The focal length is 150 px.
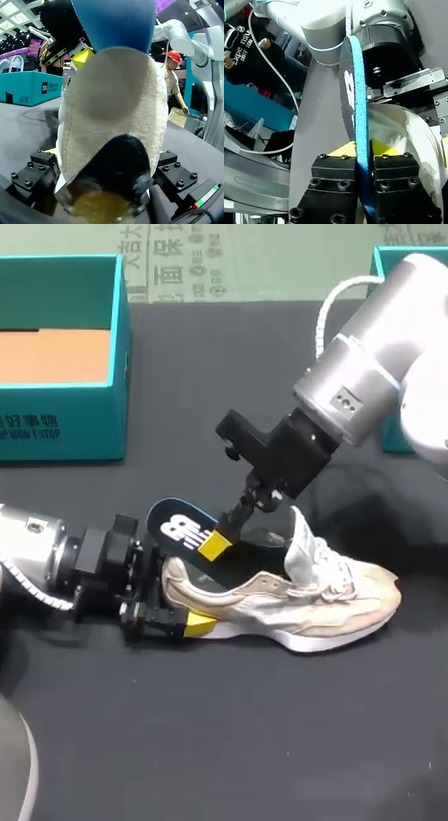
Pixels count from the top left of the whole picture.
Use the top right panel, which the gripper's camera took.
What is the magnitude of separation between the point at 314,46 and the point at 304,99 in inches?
10.23

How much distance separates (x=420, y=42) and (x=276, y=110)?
2581mm

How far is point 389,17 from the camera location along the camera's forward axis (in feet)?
0.572

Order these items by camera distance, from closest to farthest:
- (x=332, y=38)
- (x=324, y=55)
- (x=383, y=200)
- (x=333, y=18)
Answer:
(x=383, y=200)
(x=333, y=18)
(x=332, y=38)
(x=324, y=55)

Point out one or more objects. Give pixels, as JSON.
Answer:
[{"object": "thin blue insole", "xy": [354, 91]}]

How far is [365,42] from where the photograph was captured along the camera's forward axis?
0.424 feet

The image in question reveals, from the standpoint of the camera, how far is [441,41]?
7.75 inches

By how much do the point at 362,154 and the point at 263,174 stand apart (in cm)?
72.2

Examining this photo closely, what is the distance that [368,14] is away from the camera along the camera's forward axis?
0.596 feet

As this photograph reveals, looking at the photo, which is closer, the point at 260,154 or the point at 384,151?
the point at 384,151

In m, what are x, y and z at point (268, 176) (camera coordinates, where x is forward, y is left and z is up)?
(0.656, 0.334, -0.320)

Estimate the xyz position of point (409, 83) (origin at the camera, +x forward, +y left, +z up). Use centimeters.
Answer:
(15.7, -8.2, 3.1)

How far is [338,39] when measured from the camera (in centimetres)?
29.0

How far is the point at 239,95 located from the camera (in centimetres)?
209.0

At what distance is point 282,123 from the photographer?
8.338ft

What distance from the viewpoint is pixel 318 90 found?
478mm

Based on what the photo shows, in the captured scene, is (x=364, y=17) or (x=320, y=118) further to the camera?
(x=320, y=118)

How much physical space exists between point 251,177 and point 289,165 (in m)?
0.301
